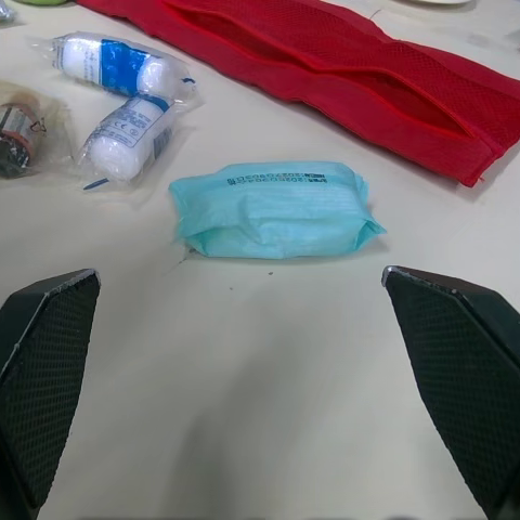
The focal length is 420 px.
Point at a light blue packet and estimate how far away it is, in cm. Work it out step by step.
Location: (264, 210)
Opposite edges: (180, 214), (366, 207)
Size in the image = √((366 - 180)² + (214 - 207)²) = 186 px
Physical size ≈ 9.5 cm
Distance = focal length × physical size / size in the image = 420 × 9.5 / 186 = 21.5 cm
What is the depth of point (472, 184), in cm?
25.4
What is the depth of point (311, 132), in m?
0.292
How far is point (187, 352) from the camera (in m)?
0.161
